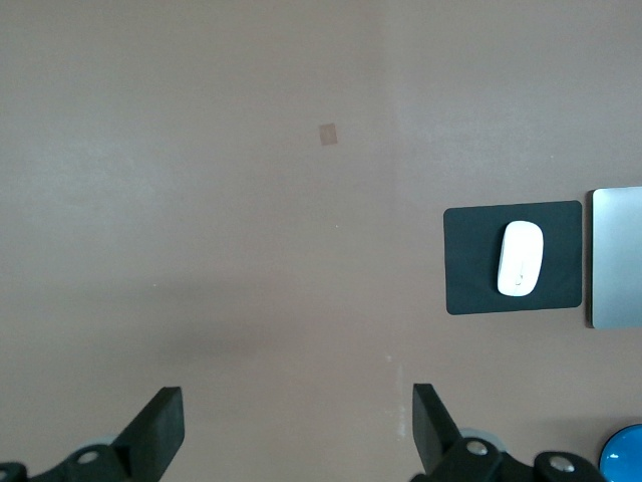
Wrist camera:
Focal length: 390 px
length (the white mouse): 111mm
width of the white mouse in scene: 58mm
